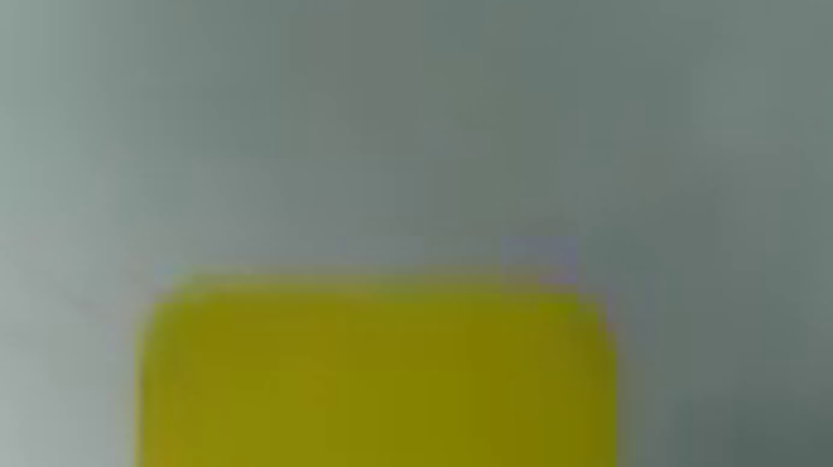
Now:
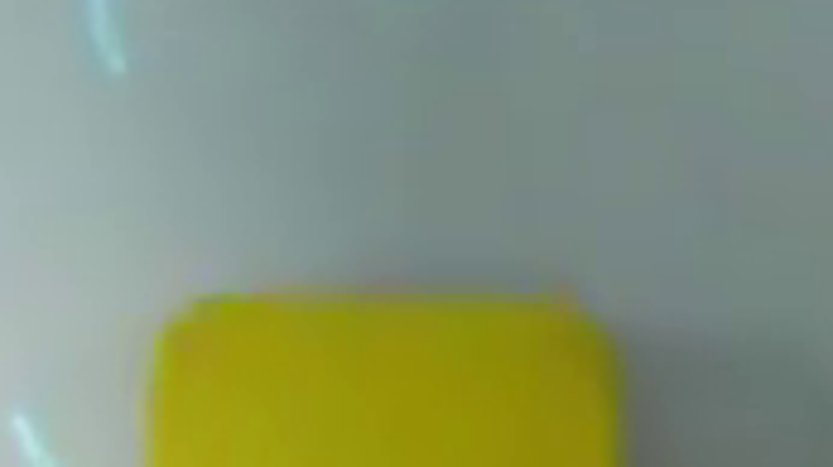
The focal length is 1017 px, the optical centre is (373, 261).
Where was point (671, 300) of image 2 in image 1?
[329, 111]
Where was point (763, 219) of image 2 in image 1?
[404, 66]
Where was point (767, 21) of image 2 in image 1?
out of view
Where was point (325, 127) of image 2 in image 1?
out of view
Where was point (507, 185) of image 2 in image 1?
[228, 28]
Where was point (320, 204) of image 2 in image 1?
[105, 31]
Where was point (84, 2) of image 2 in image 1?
out of view
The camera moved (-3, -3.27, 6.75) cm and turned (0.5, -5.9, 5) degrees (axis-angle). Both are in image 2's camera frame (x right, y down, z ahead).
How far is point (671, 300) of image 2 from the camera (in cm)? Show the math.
Same point in image 1: (329, 111)
Lens distortion: too large to triangulate
Depth by eye ~ 13.1 cm
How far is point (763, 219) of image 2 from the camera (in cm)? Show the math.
Same point in image 1: (404, 66)
Lens distortion: too large to triangulate
Depth by eye ~ 13.3 cm
